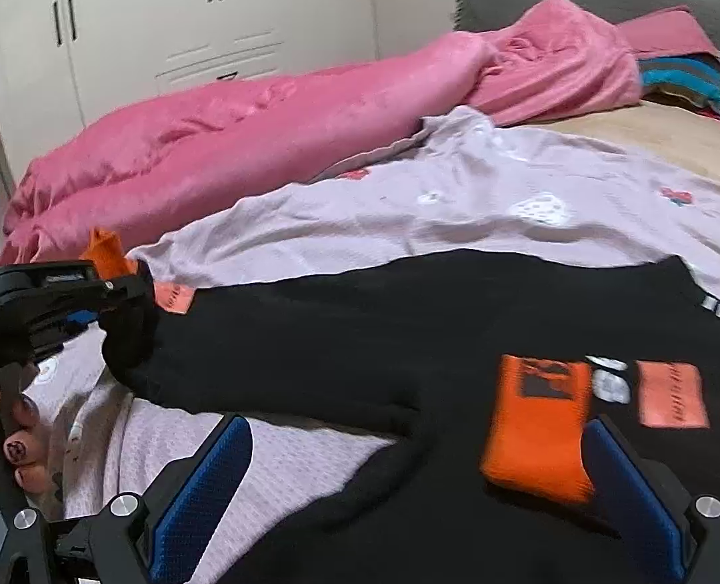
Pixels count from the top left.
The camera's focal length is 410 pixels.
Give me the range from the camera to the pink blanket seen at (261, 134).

52.4 centimetres

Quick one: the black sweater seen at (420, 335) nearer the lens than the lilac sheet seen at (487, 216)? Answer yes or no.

yes

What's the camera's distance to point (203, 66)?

175.9 centimetres

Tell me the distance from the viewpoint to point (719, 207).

37.8 centimetres

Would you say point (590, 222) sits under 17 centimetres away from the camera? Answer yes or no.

no

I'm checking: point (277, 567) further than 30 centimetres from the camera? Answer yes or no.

no

